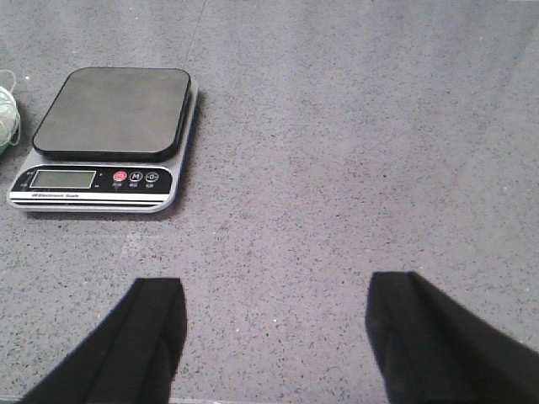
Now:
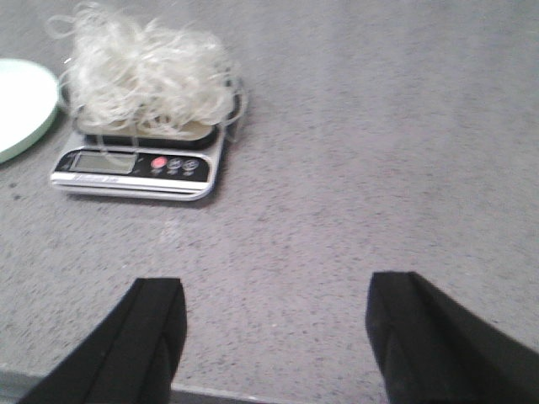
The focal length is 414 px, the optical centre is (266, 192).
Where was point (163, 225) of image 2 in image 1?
[125, 239]
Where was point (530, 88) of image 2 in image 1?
[479, 90]
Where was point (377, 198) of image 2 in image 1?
[336, 201]
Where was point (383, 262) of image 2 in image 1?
[342, 261]
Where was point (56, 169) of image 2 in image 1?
[14, 188]
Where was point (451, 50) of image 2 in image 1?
[405, 57]
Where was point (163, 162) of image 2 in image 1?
[124, 175]
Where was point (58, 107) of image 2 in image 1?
[18, 125]
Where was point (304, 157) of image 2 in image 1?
[265, 165]
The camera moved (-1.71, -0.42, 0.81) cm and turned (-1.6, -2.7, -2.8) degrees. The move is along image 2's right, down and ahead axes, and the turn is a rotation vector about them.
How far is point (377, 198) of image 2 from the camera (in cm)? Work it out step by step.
Same point in image 1: (336, 201)
Lens distortion: small
Corrected for the turn = (336, 201) rotated by (1.6, 2.7, 2.8) degrees = (356, 193)
Disparity in x = 356 − 377 = -21 px
Pixels from centre = 356 − 266 = 90 px
Depth = (focal length × move right − pixels from centre × move ahead) ÷ disparity = (414 × (-1.71) − 90 × 0.81) ÷ (-21) = (-707.94 − 72.9) ÷ (-21) = -780.84 ÷ (-21) = 37.2 cm
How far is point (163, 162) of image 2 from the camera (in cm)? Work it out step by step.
Same point in image 1: (124, 175)
Lens distortion: small
Corrected for the turn = (124, 175) rotated by (1.6, 2.7, 2.8) degrees = (147, 157)
Disparity in x = 147 − 163 = -16 px
Pixels from centre = 147 − 266 = -119 px
Depth = (focal length × move right − pixels from centre × move ahead) ÷ disparity = (414 × (-1.71) − (-119) × 0.81) ÷ (-16) = (-707.94 − (-96.39)) ÷ (-16) = -611.55 ÷ (-16) = 38.2 cm
